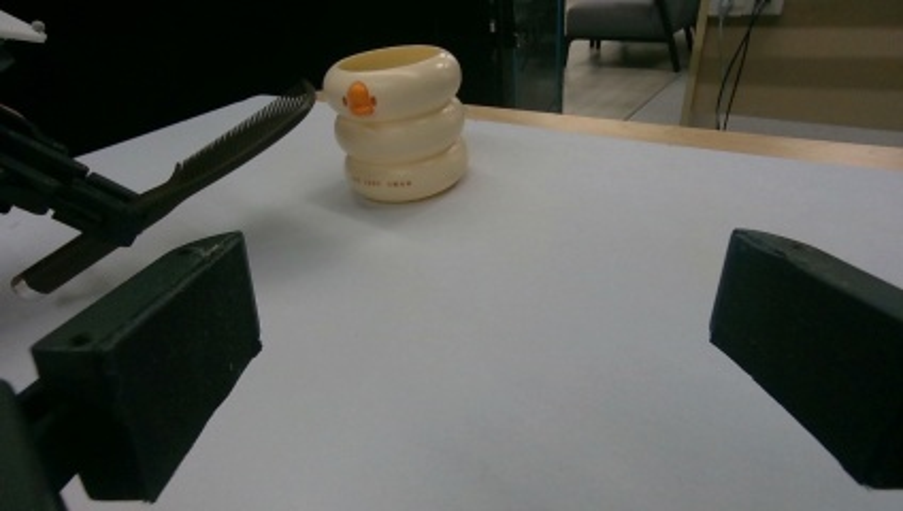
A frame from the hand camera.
> I'm wondering whether the cream cup at pixel column 397, row 120 is less wide than 0.049 metres. Return a boolean.
false
> Say the depth of the cream cup at pixel column 397, row 120. [meters]
approx. 0.324 metres
